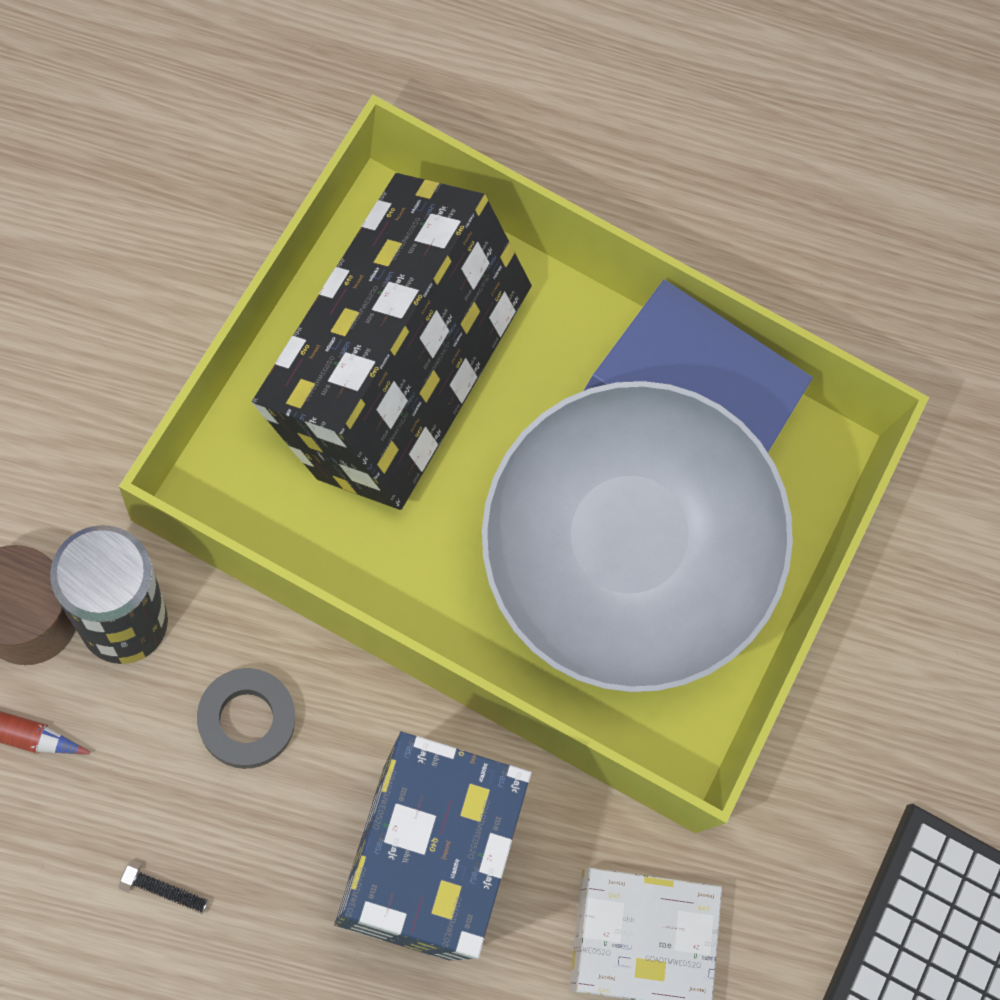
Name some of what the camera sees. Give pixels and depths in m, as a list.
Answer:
- can (110, 593): 0.867 m

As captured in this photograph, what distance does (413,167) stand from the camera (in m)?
1.083

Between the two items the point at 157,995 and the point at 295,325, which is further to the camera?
the point at 295,325

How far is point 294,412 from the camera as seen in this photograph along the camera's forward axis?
0.942 m

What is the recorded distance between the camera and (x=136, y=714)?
983mm

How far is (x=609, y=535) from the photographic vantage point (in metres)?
0.983

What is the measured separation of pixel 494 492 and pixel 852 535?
23.1 cm

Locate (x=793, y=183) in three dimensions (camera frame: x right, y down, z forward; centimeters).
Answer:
(20.5, -22.1, 114.0)

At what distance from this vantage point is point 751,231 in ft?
3.692

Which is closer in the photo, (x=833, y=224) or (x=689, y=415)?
(x=689, y=415)

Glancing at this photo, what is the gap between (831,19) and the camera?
1.181 m

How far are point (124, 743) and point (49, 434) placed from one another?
0.201 m

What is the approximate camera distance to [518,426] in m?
1.061

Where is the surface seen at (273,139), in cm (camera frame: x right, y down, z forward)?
(-15.3, -24.3, 110.0)

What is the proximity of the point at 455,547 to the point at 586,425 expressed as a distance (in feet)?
0.424

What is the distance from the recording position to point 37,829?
958 mm

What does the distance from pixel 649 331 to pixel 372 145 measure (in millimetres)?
234

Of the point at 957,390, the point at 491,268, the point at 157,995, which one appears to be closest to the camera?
the point at 157,995
